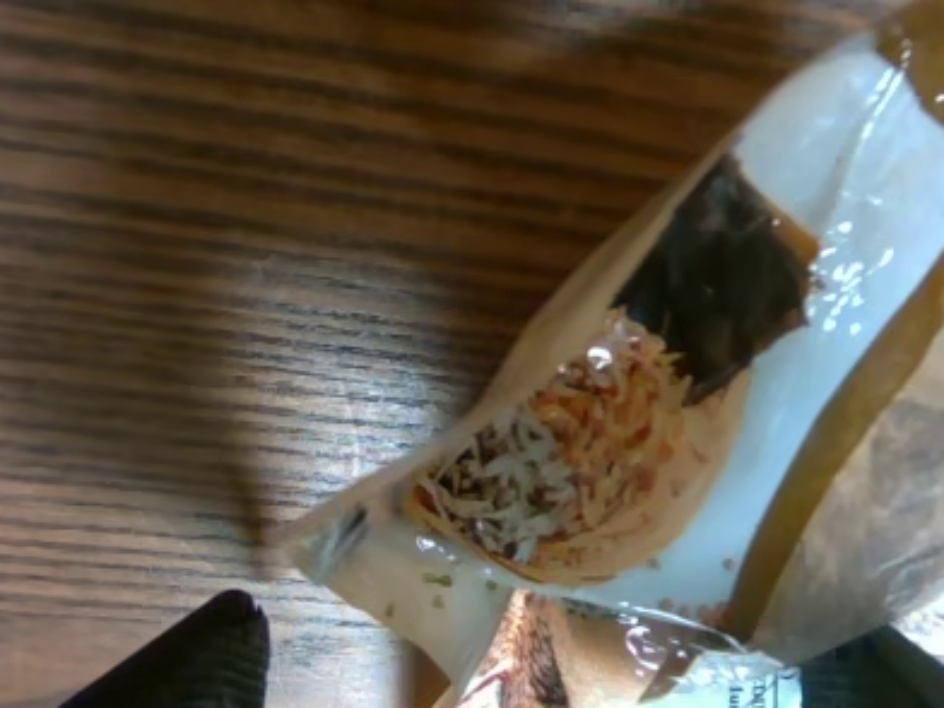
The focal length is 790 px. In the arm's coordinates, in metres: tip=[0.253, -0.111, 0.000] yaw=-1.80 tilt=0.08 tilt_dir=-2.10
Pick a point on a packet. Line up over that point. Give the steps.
Packet: pixel (882, 345)
Where the gripper would land: (521, 635)
Gap right in the image ≈ 0.030 m
Gap up in the image ≈ 0.045 m
Image right, in the arm's axes = (cos(yaw), sin(yaw)) = (cos(-1.80), sin(-1.80)) = (-0.227, -0.974)
Image up, in the arm's axes = (-sin(yaw), cos(yaw)) = (0.974, -0.227)
Move = gap right · image right + gap up · image up = 0.030 · (-0.227, -0.974) + 0.045 · (0.974, -0.227) = (0.037, -0.039) m
Goal = tip + move = (0.253, -0.111) + (0.037, -0.039) = (0.290, -0.150) m
Distance to move = √(0.037² + (-0.039)²) = 0.054 m
Lined up to begin with (within 0.02 m)? 0.054 ≥ 0.02, so no
